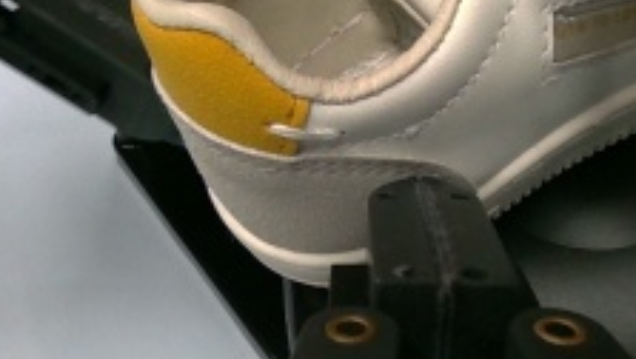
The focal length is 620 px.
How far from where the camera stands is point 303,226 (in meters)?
0.13

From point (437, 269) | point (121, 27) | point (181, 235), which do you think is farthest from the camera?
point (181, 235)

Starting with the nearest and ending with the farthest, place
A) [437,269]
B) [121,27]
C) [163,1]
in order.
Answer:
[437,269] < [163,1] < [121,27]

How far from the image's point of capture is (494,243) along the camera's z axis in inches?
3.24

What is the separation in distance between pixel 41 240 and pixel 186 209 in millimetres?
68

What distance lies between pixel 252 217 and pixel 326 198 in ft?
0.08

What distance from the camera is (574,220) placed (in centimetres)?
14.3

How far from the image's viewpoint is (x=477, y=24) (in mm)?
106

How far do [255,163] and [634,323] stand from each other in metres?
0.09

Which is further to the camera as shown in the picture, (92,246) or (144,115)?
(92,246)

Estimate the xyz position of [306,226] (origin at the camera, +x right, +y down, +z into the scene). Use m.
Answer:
(-0.002, 0.010, 0.129)

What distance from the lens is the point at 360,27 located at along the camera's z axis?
140mm

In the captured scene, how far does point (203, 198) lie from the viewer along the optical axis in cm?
28.1

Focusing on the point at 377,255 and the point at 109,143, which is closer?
the point at 377,255

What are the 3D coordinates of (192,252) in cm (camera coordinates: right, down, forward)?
(-5.3, 3.1, 26.6)

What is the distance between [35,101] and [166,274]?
141mm

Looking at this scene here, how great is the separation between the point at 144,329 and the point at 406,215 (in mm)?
193

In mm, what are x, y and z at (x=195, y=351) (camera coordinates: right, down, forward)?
(-48, 69, 249)

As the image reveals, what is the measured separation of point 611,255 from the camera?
13.8 centimetres

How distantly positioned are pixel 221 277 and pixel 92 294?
5.7cm

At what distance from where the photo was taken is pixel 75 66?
13.3 centimetres

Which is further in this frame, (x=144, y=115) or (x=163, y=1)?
(x=144, y=115)

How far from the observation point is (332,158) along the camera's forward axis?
4.37 inches
